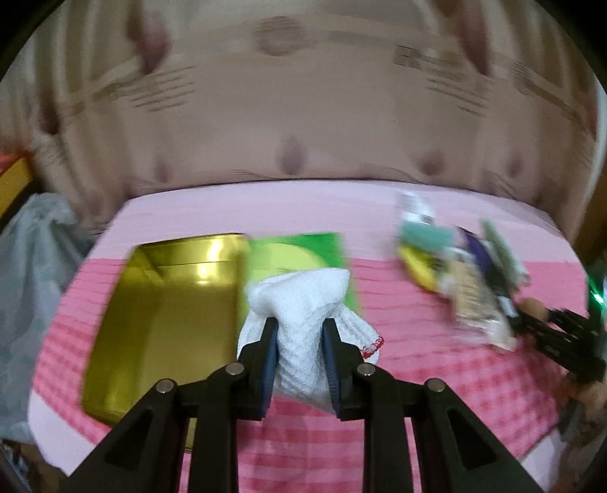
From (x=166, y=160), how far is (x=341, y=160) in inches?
14.60

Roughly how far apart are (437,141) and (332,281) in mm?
407

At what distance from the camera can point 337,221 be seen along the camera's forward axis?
352mm

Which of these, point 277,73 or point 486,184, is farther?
point 486,184

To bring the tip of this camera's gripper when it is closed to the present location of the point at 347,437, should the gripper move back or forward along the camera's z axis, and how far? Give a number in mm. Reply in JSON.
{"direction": "forward", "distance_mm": 27}

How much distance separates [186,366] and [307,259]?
171 mm

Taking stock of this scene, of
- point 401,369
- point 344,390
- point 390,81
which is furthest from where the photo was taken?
point 390,81

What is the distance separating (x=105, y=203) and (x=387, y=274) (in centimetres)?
61.9

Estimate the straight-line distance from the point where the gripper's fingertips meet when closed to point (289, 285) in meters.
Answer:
0.027

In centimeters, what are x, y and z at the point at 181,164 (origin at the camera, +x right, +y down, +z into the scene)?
(-25.3, -20.6, 42.5)

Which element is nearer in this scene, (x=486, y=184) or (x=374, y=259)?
(x=374, y=259)

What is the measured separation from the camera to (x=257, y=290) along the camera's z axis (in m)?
0.117

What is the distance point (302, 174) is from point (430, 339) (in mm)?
363

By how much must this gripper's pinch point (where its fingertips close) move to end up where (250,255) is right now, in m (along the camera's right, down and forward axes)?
(-0.047, -0.040, 0.095)

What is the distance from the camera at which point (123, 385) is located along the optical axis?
0.591ft

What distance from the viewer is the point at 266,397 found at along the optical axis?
0.225ft

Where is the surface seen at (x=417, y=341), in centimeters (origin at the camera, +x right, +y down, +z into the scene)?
(12.5, 8.6, 21.5)

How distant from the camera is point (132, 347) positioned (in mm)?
216

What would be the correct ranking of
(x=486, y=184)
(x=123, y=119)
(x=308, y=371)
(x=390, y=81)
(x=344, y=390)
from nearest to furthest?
(x=344, y=390), (x=308, y=371), (x=390, y=81), (x=123, y=119), (x=486, y=184)

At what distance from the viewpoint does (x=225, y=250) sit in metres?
0.287

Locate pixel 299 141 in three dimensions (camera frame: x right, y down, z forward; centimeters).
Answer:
(0.0, -21.8, 38.7)

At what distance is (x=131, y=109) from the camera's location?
0.311 m

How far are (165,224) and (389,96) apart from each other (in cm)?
46.2

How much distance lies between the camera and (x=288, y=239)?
235 millimetres

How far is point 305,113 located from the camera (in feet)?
1.141

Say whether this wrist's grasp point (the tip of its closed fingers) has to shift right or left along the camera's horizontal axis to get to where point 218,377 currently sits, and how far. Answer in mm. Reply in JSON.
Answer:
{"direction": "left", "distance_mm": 27}

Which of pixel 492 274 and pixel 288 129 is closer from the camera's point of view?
pixel 492 274
